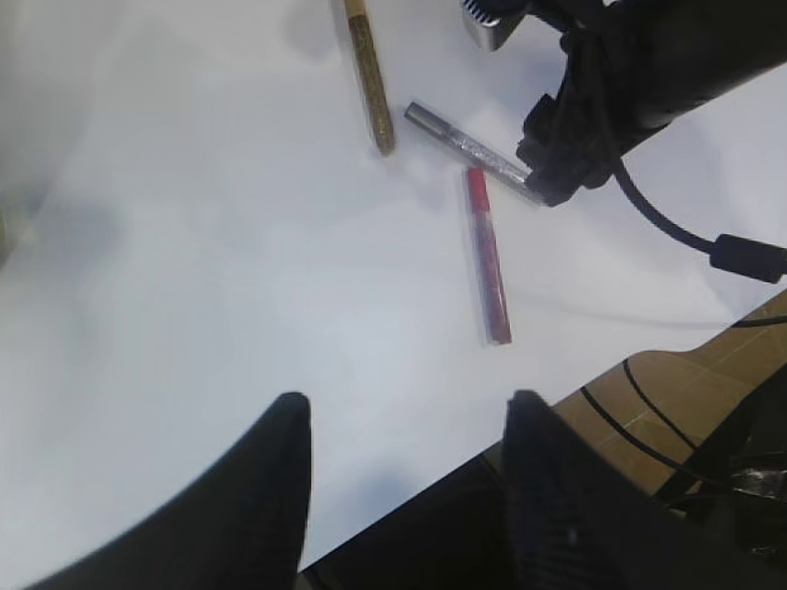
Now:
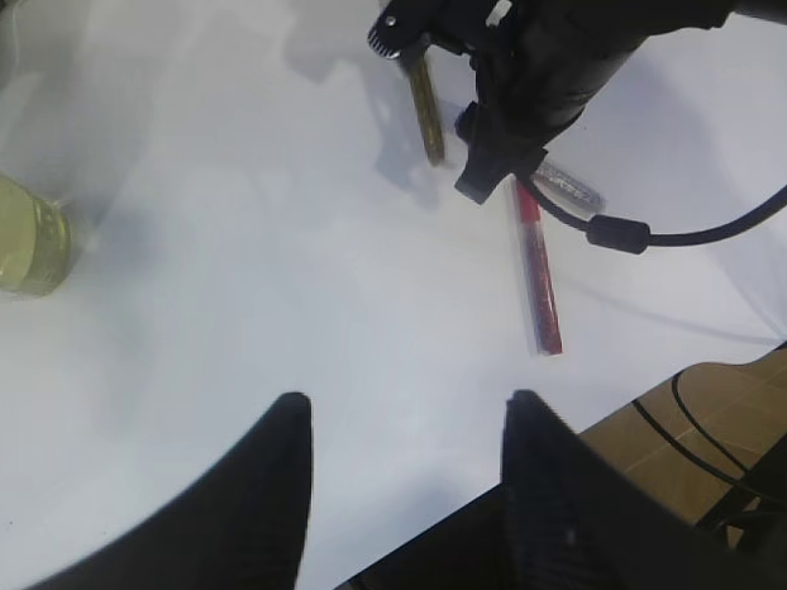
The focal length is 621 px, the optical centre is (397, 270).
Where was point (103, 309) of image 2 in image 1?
[40, 302]
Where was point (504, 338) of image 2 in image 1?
[455, 328]
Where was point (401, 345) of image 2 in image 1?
[353, 336]
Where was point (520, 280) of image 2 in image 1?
[471, 271]
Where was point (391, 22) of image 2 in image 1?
moved
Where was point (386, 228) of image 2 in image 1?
[337, 219]
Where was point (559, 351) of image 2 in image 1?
[509, 340]
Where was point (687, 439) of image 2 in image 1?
[636, 427]
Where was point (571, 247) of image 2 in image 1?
[517, 238]
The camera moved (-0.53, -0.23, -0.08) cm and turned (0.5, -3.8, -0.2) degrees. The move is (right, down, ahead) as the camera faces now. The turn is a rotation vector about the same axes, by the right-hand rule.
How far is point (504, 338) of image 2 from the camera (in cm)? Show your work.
Match in image 1: (455, 328)
Lens distortion: small
Without the rotation = (455, 328) rotated by (-0.5, 3.8, 0.2) degrees = (497, 334)
Shift in x = 497 - 504 = -7 px, too small to triangulate
Estimated depth ~ 44.8 cm
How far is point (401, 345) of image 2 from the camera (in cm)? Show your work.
Match in image 1: (353, 336)
Lens distortion: small
Without the rotation = (353, 336) rotated by (-0.5, 3.8, 0.2) degrees = (394, 341)
Shift in x = 394 - 401 = -7 px, too small to triangulate
Estimated depth ~ 43.1 cm
